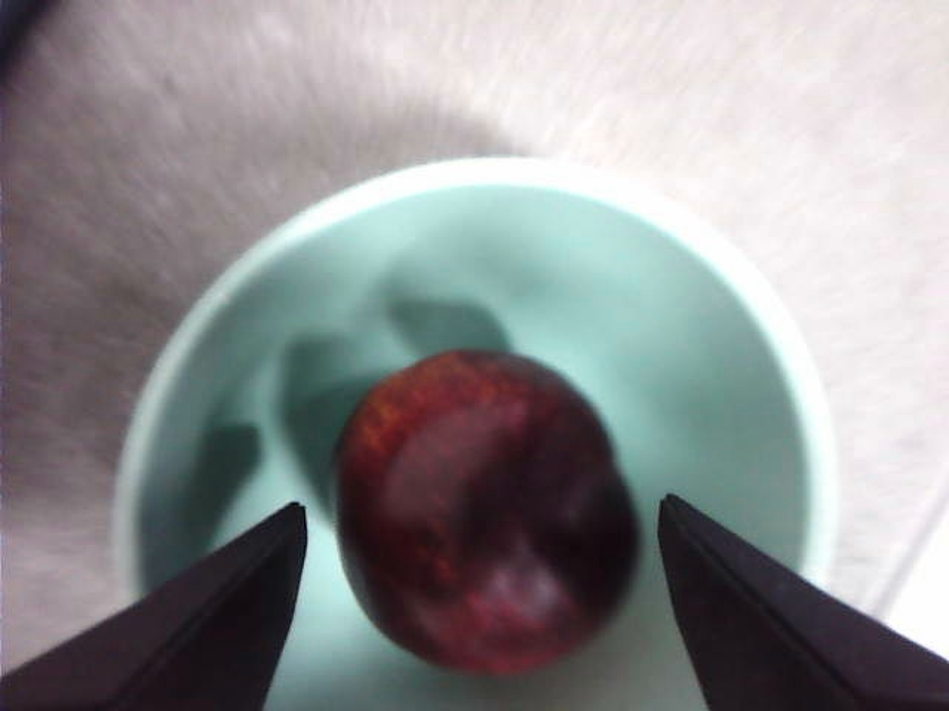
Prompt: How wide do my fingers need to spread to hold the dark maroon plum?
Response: 5.2 centimetres

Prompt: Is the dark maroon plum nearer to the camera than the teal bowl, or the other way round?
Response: the dark maroon plum

